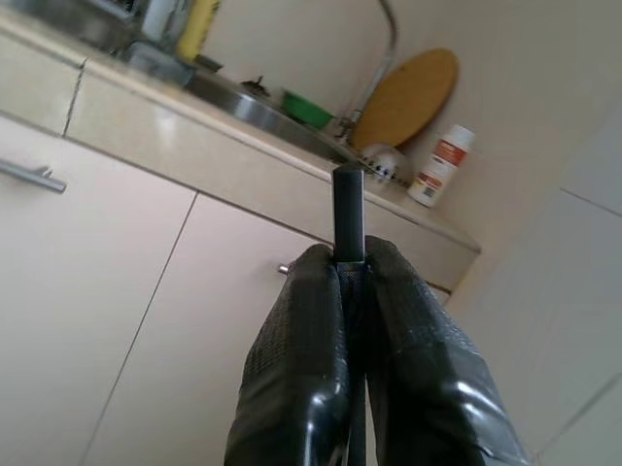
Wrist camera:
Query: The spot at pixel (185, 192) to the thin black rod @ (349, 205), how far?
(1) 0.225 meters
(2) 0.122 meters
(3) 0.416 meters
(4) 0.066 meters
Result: 3
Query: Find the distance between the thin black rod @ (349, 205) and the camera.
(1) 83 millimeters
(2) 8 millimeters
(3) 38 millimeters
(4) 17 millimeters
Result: 1
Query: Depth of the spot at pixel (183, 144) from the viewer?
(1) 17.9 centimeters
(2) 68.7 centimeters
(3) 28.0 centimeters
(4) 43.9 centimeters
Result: 4
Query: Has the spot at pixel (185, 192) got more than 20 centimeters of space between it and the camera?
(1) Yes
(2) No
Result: 1
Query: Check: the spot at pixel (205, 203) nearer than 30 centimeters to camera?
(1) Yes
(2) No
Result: 2
